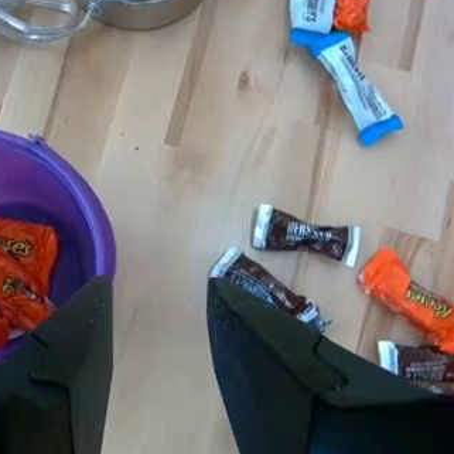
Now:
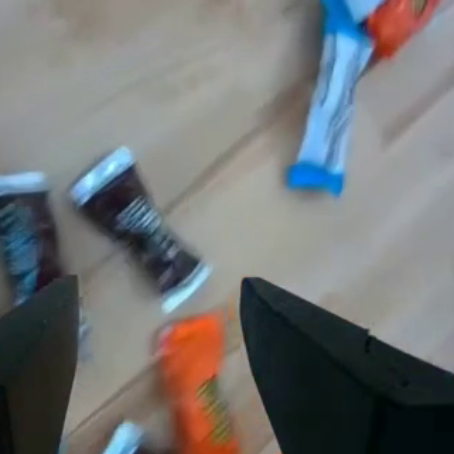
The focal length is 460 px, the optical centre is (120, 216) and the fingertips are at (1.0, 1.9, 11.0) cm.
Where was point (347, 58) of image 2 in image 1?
[338, 57]
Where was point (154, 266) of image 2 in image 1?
[325, 248]
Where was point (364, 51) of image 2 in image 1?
[346, 42]
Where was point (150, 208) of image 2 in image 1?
[299, 222]
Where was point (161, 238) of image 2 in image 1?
[317, 231]
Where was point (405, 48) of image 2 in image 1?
[370, 14]
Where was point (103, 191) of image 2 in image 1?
[270, 232]
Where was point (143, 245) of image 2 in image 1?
[310, 242]
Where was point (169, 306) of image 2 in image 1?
[350, 262]
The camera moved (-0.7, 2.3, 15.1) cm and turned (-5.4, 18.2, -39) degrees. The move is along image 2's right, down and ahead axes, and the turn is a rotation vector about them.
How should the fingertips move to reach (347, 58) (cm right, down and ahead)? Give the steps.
In image 1: (338, 57)
Lens distortion: small
Without the rotation = (338, 57) rotated by (5.4, -18.2, 39) degrees = (248, 145)
Shift in x = 248 - 347 = -99 px
Pixels from centre = 248 - 120 = 128 px
Depth = (focal length * move right - pixels from centre * move ahead) / shift = (460 * (-0.7) - 128 * 15.1) / (-99) = (-322 - 1932.8) / (-99) = -2254.8 / (-99) = 22.8 cm
Right of the camera = (x - centre x) * depth / focal length = (347 - 120) * 22.8 / 460 = 11.3 cm
Down from the camera = (y - centre y) * depth / focal length = (58 - 216) * 22.8 / 460 = -7.8 cm
From the fingertips = (right, down, depth) - fingertips = (11.3, -7.8, 22.8) - (1.0, 1.9, 11.0) = (10.3, -9.7, 11.8) cm
Between the fingers? no
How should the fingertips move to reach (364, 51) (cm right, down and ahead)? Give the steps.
In image 1: (346, 42)
Lens distortion: small
Without the rotation = (346, 42) rotated by (5.4, -18.2, 39) degrees = (261, 139)
Shift in x = 261 - 364 = -103 px
Pixels from centre = 261 - 120 = 141 px
Depth = (focal length * move right - pixels from centre * move ahead) / shift = (460 * (-0.7) - 141 * 15.1) / (-103) = (-322 - 2129.1) / (-103) = -2451.1 / (-103) = 23.8 cm
Right of the camera: about 12.8 cm
Down from the camera: about -8.6 cm
From the fingertips = (right, down, depth) - fingertips = (12.8, -8.6, 23.8) - (1.0, 1.9, 11.0) = (11.8, -10.5, 12.8) cm
Between the fingers? no
